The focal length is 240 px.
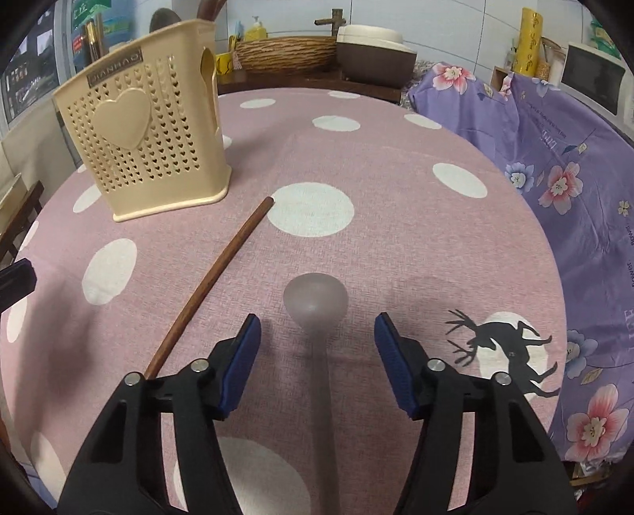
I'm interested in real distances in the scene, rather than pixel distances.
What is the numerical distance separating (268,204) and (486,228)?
0.650ft

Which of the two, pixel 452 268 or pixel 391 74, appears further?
pixel 391 74

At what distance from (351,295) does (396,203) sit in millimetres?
103

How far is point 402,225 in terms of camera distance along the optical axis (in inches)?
7.29

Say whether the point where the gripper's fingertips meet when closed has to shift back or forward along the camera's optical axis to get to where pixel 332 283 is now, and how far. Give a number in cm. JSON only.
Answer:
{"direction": "forward", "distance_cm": 2.1}

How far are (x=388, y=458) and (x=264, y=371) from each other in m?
0.08

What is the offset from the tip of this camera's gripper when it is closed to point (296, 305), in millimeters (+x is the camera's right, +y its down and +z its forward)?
(-14, -7, 11)

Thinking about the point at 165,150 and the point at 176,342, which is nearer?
the point at 176,342

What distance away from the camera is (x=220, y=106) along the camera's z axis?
405 mm

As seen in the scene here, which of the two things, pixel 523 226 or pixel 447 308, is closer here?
pixel 447 308

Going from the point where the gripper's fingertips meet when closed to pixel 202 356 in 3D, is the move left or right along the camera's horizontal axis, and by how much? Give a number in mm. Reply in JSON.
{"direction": "left", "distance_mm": 65}

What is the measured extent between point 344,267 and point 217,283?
0.08 m

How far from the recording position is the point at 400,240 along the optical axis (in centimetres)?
17.5

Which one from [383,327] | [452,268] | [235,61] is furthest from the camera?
[235,61]

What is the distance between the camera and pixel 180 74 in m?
0.11

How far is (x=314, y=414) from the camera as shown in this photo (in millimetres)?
102

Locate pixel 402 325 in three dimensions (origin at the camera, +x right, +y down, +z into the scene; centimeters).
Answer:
(5.0, 4.1, 13.2)

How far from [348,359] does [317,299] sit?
4.0 cm

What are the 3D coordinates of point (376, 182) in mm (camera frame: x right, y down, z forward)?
(56, -71, 222)

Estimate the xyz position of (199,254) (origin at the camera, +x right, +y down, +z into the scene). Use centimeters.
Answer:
(-8.5, -0.1, 16.3)

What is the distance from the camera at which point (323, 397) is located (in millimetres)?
107

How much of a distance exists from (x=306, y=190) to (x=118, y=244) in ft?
0.60

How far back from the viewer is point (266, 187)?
0.21 metres

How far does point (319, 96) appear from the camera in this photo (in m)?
0.43

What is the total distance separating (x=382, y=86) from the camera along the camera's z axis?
557mm

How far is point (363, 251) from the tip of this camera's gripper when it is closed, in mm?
63

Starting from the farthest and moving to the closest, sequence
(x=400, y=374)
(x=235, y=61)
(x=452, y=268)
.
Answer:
(x=235, y=61) > (x=452, y=268) > (x=400, y=374)
